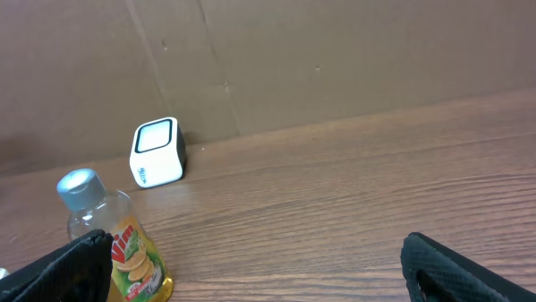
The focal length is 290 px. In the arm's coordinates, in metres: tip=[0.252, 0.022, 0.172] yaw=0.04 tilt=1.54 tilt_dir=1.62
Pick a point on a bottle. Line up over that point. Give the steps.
Bottle: at (97, 204)
Going straight down, the gripper lands: below the picture
Offset right in the picture ≈ -0.164 m
Offset up in the picture ≈ 0.133 m
Picture right, in the arm's axes = (cos(yaw), sin(yaw)) = (cos(0.04), sin(0.04)) = (0.999, 0.040)
Picture up, in the arm's axes = (-sin(yaw), cos(yaw)) = (-0.040, 0.999)
Move = offset right * picture right + offset up * picture up = -0.164 * (0.999, 0.040) + 0.133 * (-0.040, 0.999) = (-0.169, 0.126) m
Goal = tip + move = (0.252, 0.022) + (-0.169, 0.126) = (0.083, 0.148) m
Length of the move = sqrt((-0.169)^2 + 0.126^2) = 0.211 m
Lined up already (within 0.02 m)? 0.211 >= 0.02, so no
